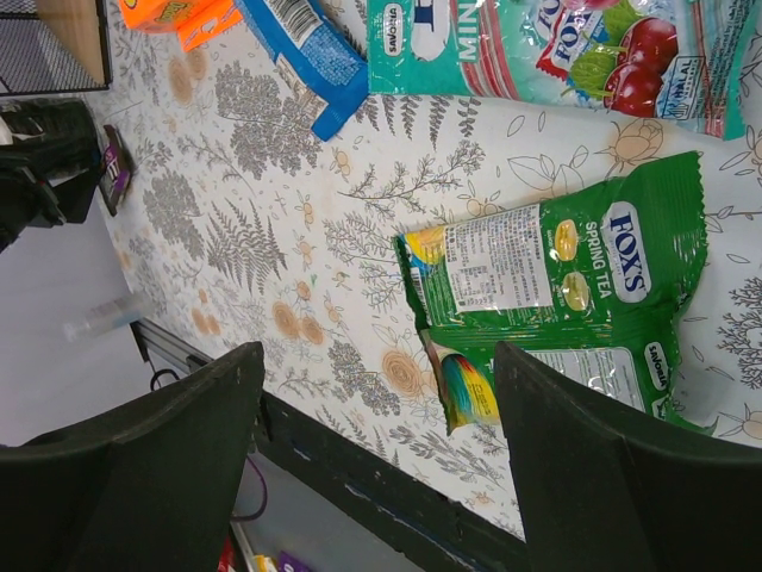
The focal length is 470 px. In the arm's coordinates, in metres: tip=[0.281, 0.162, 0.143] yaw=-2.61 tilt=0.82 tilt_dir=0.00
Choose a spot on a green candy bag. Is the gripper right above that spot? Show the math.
Green candy bag: at (584, 277)
Where the gripper would land: (538, 250)
Error right in the image ≈ 0.023 m
Error up in the image ≈ -0.006 m
Image right, in the arm's axes = (cos(yaw), sin(yaw)) = (cos(-2.61), sin(-2.61)) = (-0.862, -0.507)
Image up, in the arm's axes = (-sin(yaw), cos(yaw)) = (0.507, -0.862)
Move = error right × image right + error up × image up = 0.023 × (-0.862, -0.507) + (-0.006) × (0.507, -0.862) = (-0.023, -0.006) m
Goal = tip + move = (0.281, 0.162) + (-0.023, -0.006) = (0.258, 0.156) m
Length of the move = √((-0.023)² + (-0.006)²) = 0.024 m
Lined up (within 0.02 m)? 0.024 ≥ 0.02, so no
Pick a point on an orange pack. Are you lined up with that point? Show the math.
Orange pack: at (197, 20)
Where the gripper would land: (538, 250)
Error right in the image ≈ -0.309 m
Error up in the image ≈ 0.103 m
Image right, in the arm's axes = (cos(yaw), sin(yaw)) = (cos(-2.61), sin(-2.61)) = (-0.862, -0.507)
Image up, in the arm's axes = (-sin(yaw), cos(yaw)) = (0.507, -0.862)
Move = error right × image right + error up × image up = -0.309 × (-0.862, -0.507) + 0.103 × (0.507, -0.862) = (0.319, 0.068) m
Goal = tip + move = (0.281, 0.162) + (0.319, 0.068) = (0.600, 0.230) m
Length of the move = √(0.319² + 0.068²) = 0.326 m
Lined up (within 0.02 m)? 0.326 ≥ 0.02, so no
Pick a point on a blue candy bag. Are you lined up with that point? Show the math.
Blue candy bag: at (324, 72)
Where the gripper would land: (538, 250)
Error right in the image ≈ -0.147 m
Error up in the image ≈ 0.071 m
Image right, in the arm's axes = (cos(yaw), sin(yaw)) = (cos(-2.61), sin(-2.61)) = (-0.862, -0.507)
Image up, in the arm's axes = (-sin(yaw), cos(yaw)) = (0.507, -0.862)
Move = error right × image right + error up × image up = -0.147 × (-0.862, -0.507) + 0.071 × (0.507, -0.862) = (0.163, 0.013) m
Goal = tip + move = (0.281, 0.162) + (0.163, 0.013) = (0.444, 0.175) m
Length of the move = √(0.163² + 0.013²) = 0.164 m
Lined up (within 0.02 m)? 0.164 ≥ 0.02, so no
